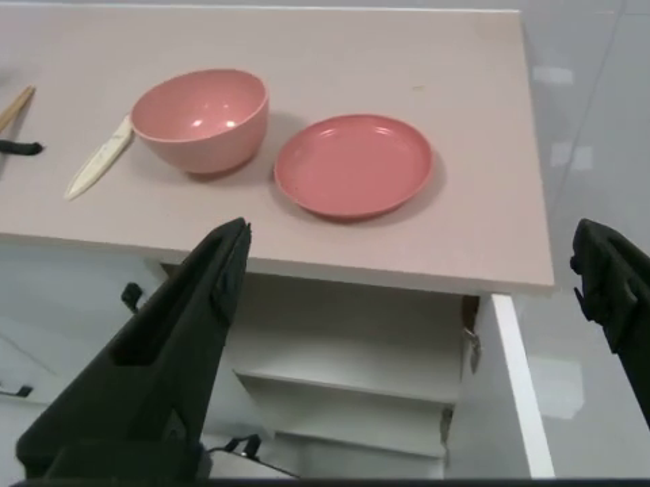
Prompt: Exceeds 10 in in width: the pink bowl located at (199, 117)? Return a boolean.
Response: false

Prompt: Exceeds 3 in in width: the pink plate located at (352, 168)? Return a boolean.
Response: true

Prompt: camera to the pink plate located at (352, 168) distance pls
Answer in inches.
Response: about 19.3 in

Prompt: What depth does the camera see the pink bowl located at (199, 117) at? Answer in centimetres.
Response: about 52.4 cm

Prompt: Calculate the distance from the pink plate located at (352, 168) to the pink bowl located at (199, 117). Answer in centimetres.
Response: about 20.0 cm

